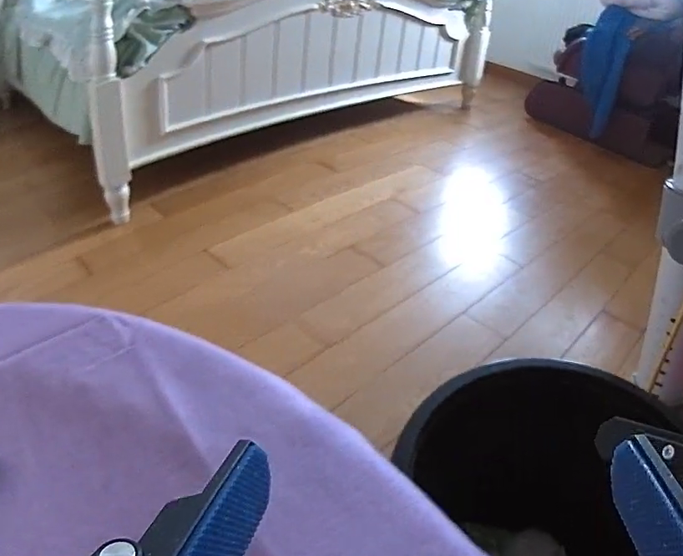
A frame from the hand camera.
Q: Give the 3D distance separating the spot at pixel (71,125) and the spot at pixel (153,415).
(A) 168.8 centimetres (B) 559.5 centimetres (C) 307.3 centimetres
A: (A) 168.8 centimetres
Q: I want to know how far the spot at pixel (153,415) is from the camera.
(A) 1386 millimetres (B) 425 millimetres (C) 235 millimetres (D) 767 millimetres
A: (C) 235 millimetres
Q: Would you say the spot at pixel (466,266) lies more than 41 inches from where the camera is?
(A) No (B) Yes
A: (B) Yes
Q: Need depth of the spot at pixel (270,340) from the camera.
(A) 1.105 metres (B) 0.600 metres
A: (A) 1.105 metres
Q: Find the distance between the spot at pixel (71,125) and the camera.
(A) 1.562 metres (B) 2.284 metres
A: (A) 1.562 metres
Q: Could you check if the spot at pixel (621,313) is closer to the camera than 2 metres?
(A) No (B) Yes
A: (B) Yes
